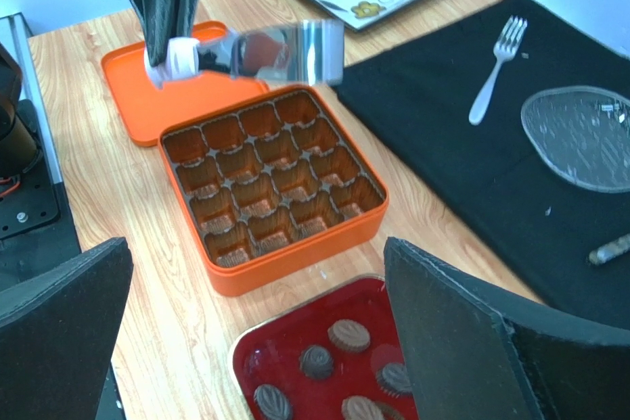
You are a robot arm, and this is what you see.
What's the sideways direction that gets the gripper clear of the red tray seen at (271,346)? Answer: Left
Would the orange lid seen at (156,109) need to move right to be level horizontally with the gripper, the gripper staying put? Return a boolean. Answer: True
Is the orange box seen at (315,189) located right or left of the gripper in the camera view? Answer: Right
